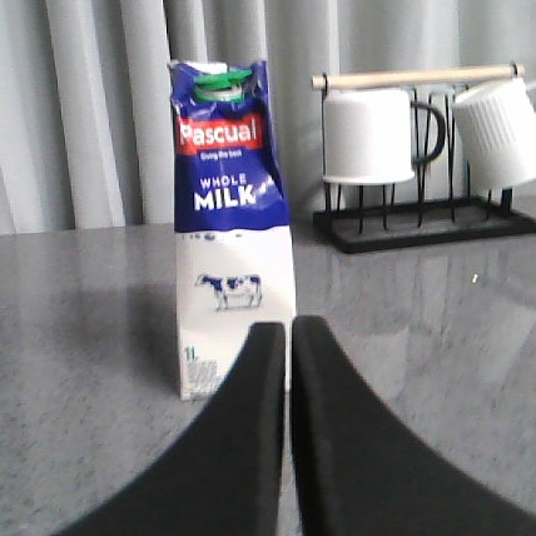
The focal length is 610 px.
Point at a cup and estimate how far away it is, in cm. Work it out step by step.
Position in the image: (506, 150)
Edge pixels: (500, 80), (529, 180)
Size in pixels = sqrt((529 - 500)^2 + (180 - 80)^2) = 104 px
True size ≈ 10.6 cm
Depth = focal length * true size / size in pixels = 610 * 10.6 / 104 = 62.2 cm
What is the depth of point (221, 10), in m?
0.79
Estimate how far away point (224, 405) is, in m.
0.09
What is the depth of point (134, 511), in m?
0.06
